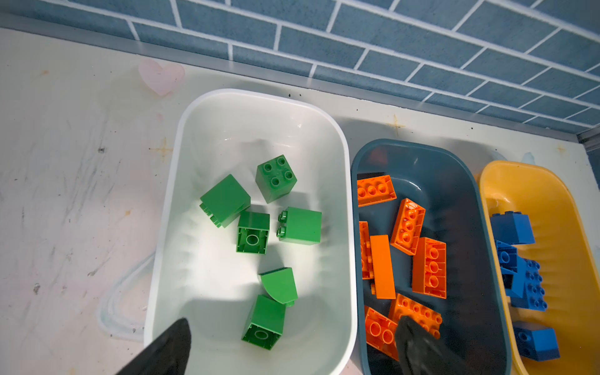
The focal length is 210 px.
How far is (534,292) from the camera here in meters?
0.282

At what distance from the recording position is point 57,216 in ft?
0.681

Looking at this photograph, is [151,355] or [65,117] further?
[65,117]

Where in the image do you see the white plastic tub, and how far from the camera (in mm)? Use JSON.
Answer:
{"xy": [227, 136], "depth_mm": 251}

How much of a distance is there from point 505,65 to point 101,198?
1.827 ft

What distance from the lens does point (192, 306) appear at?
212 millimetres

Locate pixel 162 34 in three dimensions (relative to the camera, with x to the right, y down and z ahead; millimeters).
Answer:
(-174, -213, 283)

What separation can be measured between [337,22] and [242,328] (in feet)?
1.155

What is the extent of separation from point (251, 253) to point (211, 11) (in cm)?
27.5

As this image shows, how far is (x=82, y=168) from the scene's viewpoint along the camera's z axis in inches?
8.76

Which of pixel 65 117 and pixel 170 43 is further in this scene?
pixel 170 43

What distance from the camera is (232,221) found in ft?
0.781

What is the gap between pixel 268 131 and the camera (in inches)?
9.94

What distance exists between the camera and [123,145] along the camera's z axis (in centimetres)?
23.7

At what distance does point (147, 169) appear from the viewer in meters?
0.236

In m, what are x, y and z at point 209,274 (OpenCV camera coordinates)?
(-0.087, 0.070, 0.222)

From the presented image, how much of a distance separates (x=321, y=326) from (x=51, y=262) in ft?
0.878

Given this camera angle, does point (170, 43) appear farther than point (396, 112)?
No
